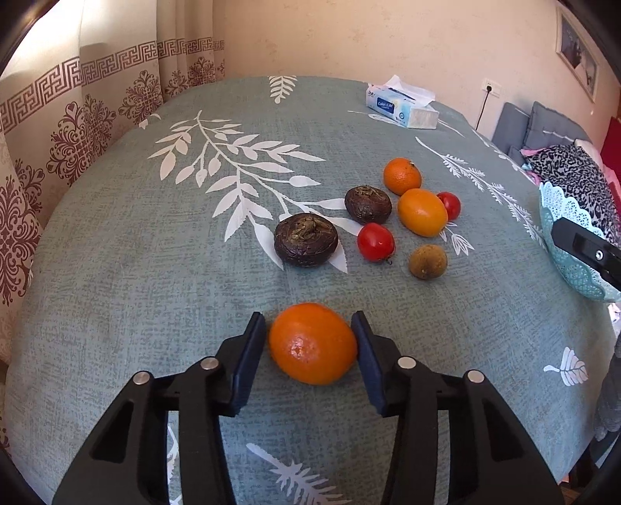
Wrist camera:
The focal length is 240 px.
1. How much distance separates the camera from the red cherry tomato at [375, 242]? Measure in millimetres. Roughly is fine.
About 154 mm
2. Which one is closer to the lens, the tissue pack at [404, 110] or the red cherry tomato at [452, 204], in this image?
The red cherry tomato
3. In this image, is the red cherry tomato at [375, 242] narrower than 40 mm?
Yes
